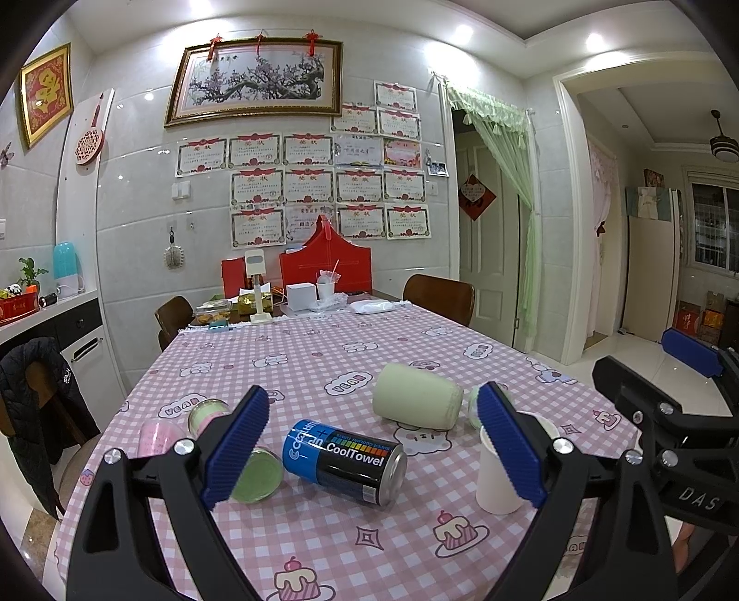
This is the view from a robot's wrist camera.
Q: The surface at <579, 266>: how much farther than the surface at <414, 407>?
A: 138.2 cm.
Q: Next: depth of the surface at <521, 154> minus depth of the blue CoolTowel can at <344, 462>.
A: 152.4 cm.
Q: Quick one: the cup at <497, 481> or the surface at <446, 407>, which is farther out from the camera?
A: The surface at <446, 407>.
Q: i need the depth for the surface at <398, 425>
A: 36.6 cm.
Q: Can you tell how far the surface at <257, 327> is from the camera?
A: 82.1 cm.
Q: If I'm looking through this camera, how far away is the surface at <185, 491>?
A: 4.9 cm.
